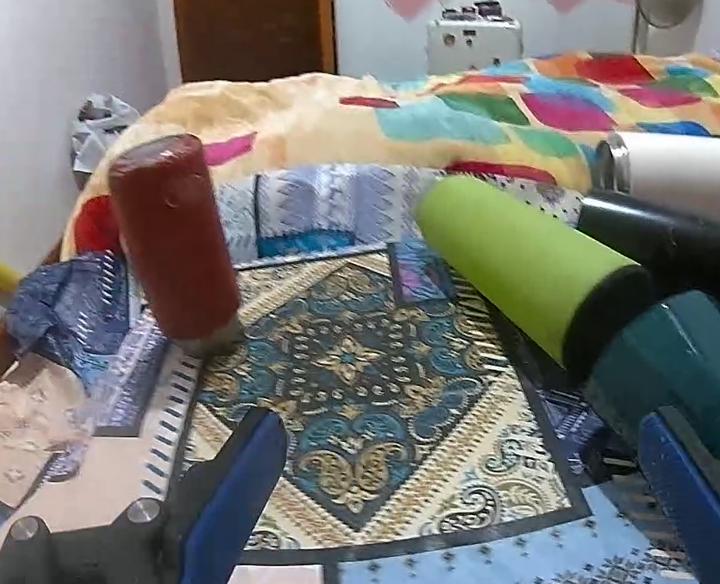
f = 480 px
* **depth to the red flask at x=176, y=240:** 9.5 inches
* **distance between the red flask at x=176, y=240 and the surface at x=152, y=8:** 107.3 inches
* **the teal cup at x=689, y=380 distance to camera:** 5.3 inches
* **camera depth of the surface at x=149, y=33:** 86.3 inches
